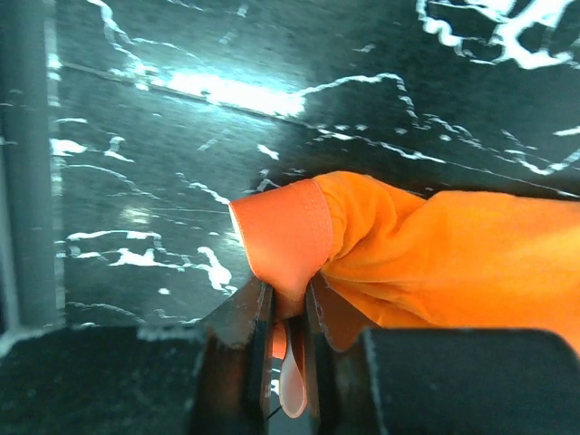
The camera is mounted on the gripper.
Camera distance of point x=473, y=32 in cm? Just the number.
12.1
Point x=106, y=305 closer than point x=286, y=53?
Nope
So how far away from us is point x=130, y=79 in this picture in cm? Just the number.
13.6
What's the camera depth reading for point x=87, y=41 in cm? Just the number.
13.3
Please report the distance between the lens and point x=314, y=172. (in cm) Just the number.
14.4
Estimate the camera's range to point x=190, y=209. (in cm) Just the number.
15.5
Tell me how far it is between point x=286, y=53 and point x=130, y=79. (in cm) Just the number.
6.1
